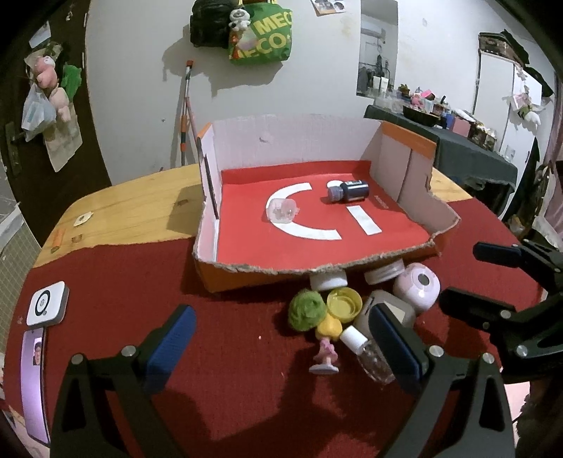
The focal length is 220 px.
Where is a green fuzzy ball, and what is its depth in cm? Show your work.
Pixel: (305, 310)
Opposite edges: (290, 326), (321, 295)
Apparent size = √((321 − 290)² + (326 − 295)²) = 44 px
True size ≈ 3.2 cm
Depth = focal length × true size ÷ apparent size = 220 × 3.2 ÷ 44 = 16.0 cm
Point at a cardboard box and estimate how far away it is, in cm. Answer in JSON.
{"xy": [296, 134], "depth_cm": 29.7}
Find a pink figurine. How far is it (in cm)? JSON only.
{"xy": [326, 356], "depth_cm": 13.5}
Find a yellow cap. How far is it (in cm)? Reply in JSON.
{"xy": [344, 304], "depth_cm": 17.3}
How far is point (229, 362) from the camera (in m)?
0.14
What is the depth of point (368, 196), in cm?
30.5
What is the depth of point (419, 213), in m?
0.26
